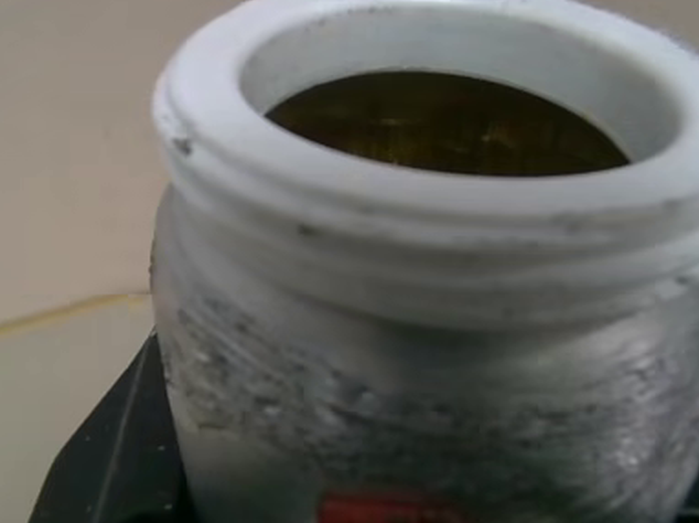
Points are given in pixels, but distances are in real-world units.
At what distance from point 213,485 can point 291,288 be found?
0.02 meters

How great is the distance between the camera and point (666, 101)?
5.9 centimetres

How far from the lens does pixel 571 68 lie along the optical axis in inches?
2.50

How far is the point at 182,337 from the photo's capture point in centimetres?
5.6

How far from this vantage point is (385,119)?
0.07 m

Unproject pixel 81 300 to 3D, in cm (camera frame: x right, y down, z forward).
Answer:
(-8.0, 1.2, 21.2)

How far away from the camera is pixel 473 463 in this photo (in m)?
0.05

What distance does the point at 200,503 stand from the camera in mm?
61

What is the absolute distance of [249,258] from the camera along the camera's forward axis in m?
0.05

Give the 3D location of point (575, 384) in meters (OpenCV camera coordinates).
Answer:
(0.017, 0.009, 0.054)

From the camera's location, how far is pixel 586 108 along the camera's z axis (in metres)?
0.06

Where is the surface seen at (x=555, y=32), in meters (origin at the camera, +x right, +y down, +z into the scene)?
(0.017, -0.020, 0.063)

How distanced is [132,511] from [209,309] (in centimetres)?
1.9

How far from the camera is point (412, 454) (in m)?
0.05

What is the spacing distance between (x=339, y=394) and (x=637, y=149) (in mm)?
32
